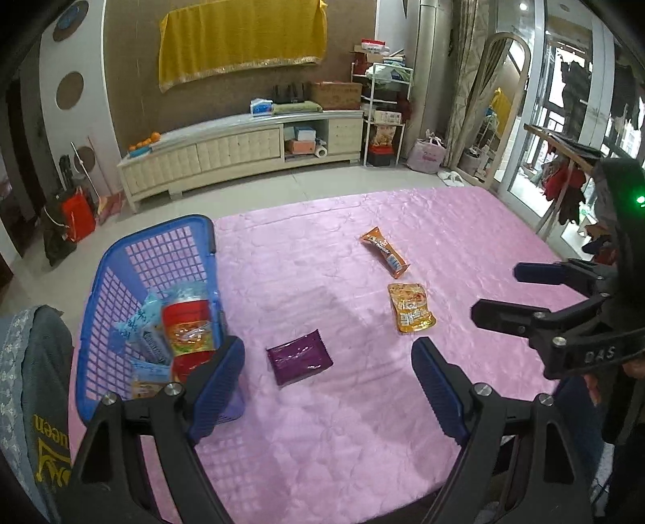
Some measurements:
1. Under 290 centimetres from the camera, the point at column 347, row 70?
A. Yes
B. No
A
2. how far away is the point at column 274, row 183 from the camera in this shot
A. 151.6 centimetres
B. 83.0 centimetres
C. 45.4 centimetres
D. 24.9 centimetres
A
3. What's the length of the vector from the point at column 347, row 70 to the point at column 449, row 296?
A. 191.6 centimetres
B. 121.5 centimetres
A
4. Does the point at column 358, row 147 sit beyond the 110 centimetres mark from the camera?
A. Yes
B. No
A
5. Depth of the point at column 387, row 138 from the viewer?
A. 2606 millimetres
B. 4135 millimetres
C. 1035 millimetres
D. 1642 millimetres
D
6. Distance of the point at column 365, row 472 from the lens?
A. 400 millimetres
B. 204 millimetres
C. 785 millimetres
B
